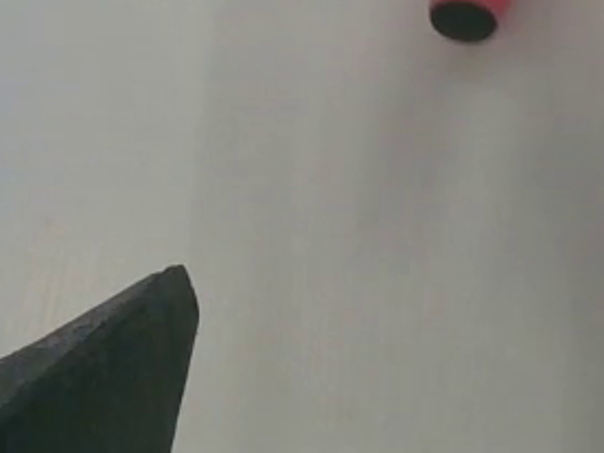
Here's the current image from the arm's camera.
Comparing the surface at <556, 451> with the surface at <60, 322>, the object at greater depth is the surface at <60, 322>.
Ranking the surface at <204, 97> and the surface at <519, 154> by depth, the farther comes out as the surface at <204, 97>.
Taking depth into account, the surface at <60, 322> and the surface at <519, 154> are 5 inches apart.
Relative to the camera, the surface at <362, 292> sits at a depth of 9 inches.
